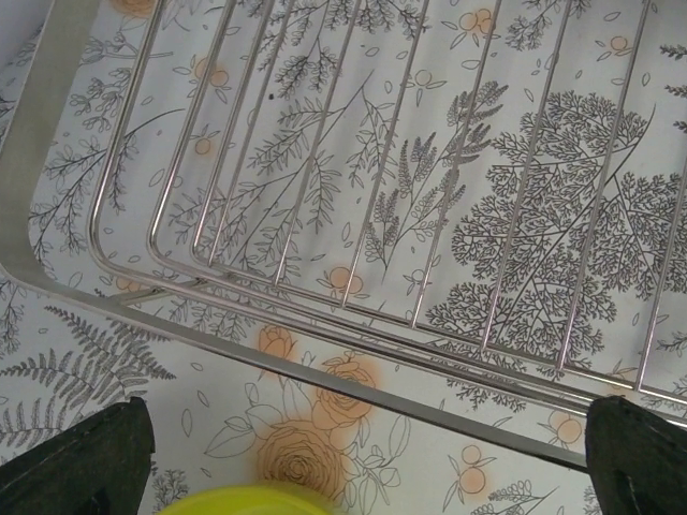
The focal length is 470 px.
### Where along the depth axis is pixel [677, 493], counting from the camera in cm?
6.6

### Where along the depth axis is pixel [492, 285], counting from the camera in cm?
21.1

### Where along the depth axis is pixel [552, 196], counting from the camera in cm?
21.2

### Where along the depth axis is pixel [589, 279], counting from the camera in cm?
20.6

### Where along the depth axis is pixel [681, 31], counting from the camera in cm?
21.3

